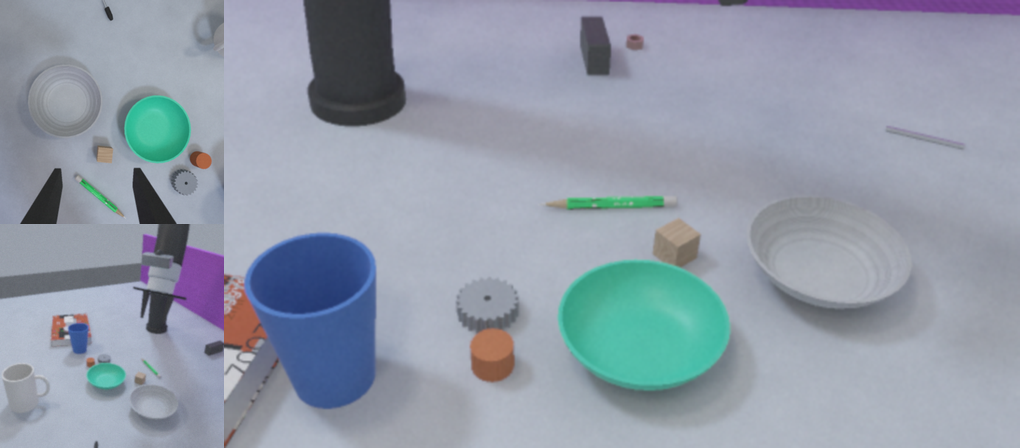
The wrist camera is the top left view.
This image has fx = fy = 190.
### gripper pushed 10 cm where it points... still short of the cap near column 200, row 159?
Yes.

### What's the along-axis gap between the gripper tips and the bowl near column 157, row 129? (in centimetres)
About 21 cm.

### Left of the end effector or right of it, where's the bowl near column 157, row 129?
Right.

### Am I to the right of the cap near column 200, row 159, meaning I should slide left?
No.

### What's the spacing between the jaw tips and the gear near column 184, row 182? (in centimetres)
About 27 cm.

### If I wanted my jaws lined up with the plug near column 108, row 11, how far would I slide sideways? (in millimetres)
Right by 21 mm.

